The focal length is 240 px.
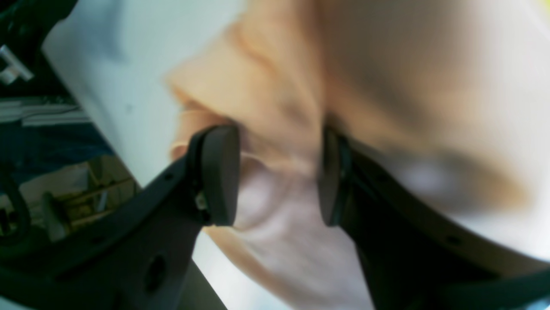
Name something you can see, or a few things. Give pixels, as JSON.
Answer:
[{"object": "shirt", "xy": [275, 108]}]

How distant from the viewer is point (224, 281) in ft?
0.627

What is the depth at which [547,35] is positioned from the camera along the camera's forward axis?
0.062 meters

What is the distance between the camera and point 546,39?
0.203 feet

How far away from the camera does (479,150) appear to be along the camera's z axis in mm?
80

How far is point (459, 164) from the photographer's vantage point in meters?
0.085

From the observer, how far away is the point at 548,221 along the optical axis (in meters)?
0.073

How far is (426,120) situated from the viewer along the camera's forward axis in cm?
8.9
